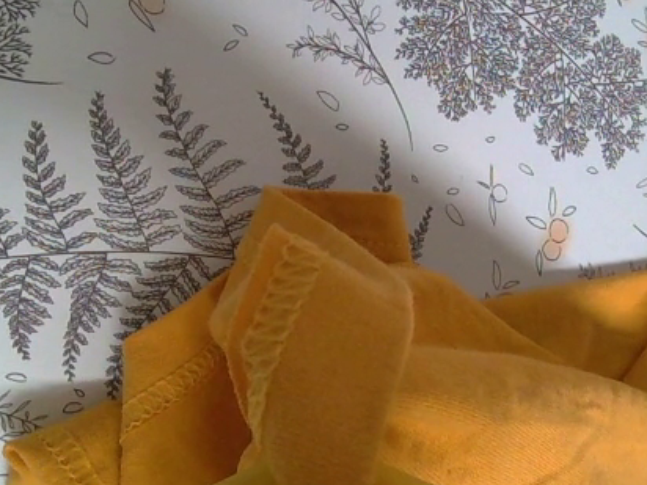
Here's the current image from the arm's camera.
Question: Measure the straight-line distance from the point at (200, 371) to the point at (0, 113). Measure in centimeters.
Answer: 8.4

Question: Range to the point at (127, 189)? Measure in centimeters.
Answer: 16.8

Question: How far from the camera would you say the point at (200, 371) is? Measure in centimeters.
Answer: 16.2

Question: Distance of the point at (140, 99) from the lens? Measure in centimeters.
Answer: 16.9

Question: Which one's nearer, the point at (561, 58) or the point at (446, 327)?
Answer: point at (446, 327)

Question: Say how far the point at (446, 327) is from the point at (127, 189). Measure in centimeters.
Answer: 10.5

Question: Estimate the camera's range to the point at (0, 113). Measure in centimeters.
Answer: 15.4

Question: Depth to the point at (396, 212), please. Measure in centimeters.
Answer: 19.3

